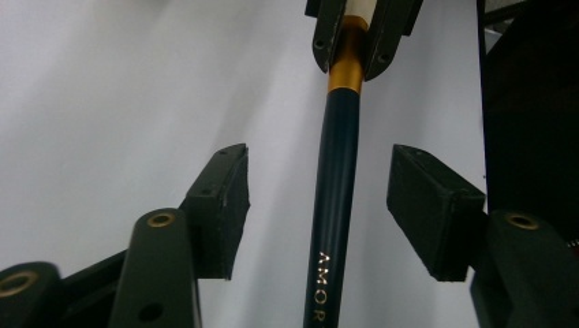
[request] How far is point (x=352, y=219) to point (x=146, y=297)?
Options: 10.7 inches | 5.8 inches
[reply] 5.8 inches
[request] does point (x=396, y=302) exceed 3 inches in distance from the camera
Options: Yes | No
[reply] Yes
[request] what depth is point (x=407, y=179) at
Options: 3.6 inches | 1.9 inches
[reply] 3.6 inches
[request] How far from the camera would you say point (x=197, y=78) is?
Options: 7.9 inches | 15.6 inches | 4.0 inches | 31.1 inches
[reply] 7.9 inches
